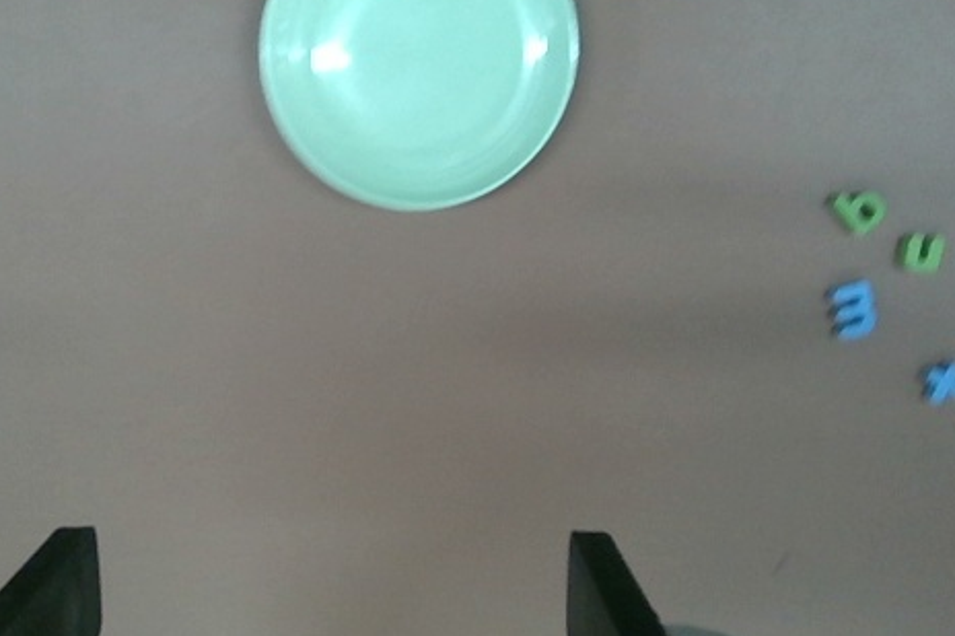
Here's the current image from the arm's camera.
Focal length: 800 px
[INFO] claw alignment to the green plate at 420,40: right 3.4 cm, up 18.4 cm
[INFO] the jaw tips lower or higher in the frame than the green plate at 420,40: lower
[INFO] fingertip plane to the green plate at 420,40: 37.7 cm
